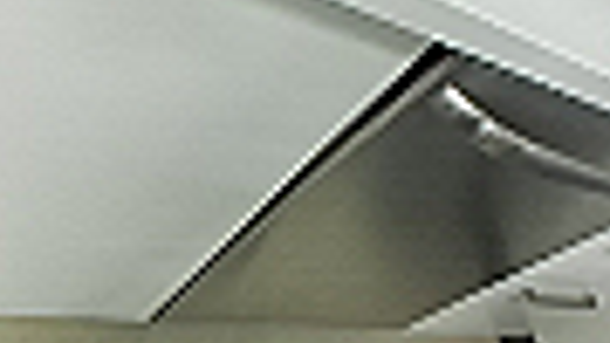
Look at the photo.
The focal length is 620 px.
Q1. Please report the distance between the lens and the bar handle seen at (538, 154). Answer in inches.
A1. 26.9 inches

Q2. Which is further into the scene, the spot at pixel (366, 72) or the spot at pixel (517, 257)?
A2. The spot at pixel (517, 257)

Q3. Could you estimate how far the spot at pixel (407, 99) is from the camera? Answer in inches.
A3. 25.6 inches

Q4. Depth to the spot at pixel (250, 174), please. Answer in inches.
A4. 29.6 inches

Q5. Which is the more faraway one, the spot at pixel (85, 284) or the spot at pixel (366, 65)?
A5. The spot at pixel (85, 284)

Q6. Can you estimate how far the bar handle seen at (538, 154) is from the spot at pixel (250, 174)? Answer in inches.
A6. 12.7 inches

